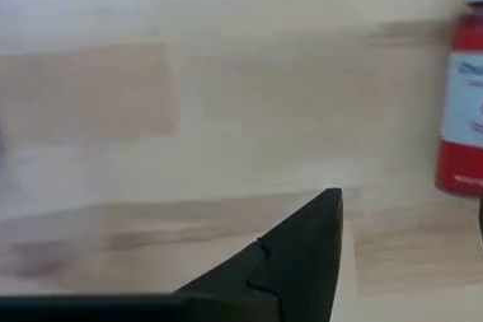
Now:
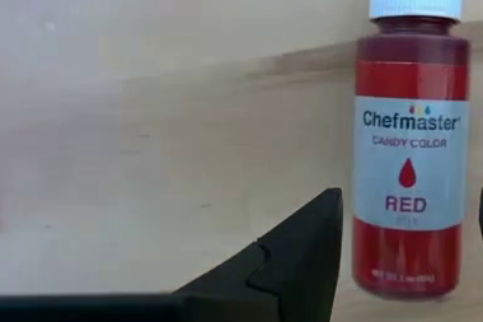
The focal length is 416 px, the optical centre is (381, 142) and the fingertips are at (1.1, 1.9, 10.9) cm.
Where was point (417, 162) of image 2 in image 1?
out of view
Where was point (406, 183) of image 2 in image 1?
out of view
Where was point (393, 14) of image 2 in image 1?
out of view
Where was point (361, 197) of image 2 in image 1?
[451, 123]
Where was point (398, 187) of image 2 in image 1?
[481, 116]
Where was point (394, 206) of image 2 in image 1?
[477, 130]
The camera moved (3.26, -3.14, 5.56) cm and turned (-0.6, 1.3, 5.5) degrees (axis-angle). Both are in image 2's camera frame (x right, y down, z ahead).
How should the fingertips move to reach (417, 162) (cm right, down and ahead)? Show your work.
Same point in image 1: out of view, so can't triangulate
Depth ≈ 12.3 cm
Right of the camera = (x − centre x) × depth / focal length = (417 − 381) × 12.3 / 416 = 1.1 cm
Down from the camera = (y − centre y) × depth / focal length = (162 − 142) × 12.3 / 416 = 0.6 cm
From the fingertips = (right, down, depth) − fingertips = (1.1, 0.6, 12.3) − (1.1, 1.9, 10.9) = (0.0, -1.3, 1.4) cm
Between the fingers? no
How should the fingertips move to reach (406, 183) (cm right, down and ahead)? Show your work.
Same point in image 1: out of view, so can't triangulate
Depth ≈ 12.3 cm
Right of the camera = (x − centre x) × depth / focal length = (406 − 381) × 12.3 / 416 = 0.7 cm
Down from the camera = (y − centre y) × depth / focal length = (183 − 142) × 12.3 / 416 = 1.2 cm
From the fingertips = (right, down, depth) − fingertips = (0.7, 1.2, 12.3) − (1.1, 1.9, 10.9) = (-0.4, -0.7, 1.4) cm
Between the fingers? no
